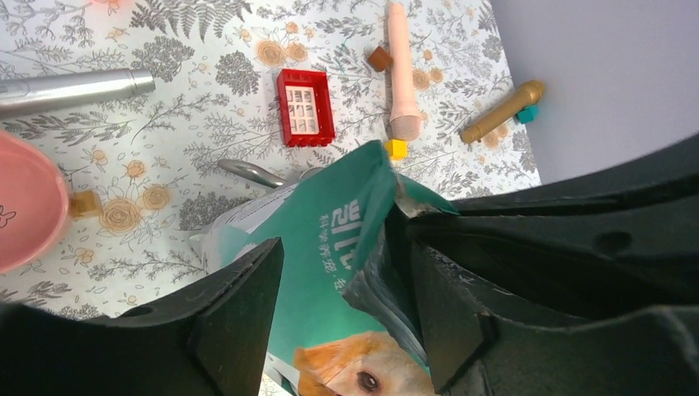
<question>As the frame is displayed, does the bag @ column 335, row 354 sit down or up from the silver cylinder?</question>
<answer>down</answer>
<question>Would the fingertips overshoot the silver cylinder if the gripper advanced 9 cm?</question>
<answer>Nope.</answer>
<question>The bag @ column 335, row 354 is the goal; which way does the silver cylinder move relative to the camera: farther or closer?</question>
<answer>closer</answer>
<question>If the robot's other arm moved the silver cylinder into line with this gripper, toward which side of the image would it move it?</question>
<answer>right</answer>
